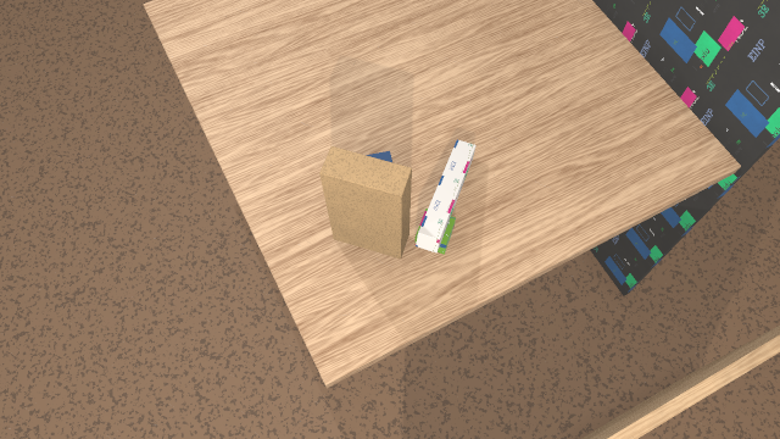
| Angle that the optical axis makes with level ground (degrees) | 64 |
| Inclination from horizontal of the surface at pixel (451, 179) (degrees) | 14 |
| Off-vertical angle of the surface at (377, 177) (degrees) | 90 |
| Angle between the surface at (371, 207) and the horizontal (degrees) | 90 |
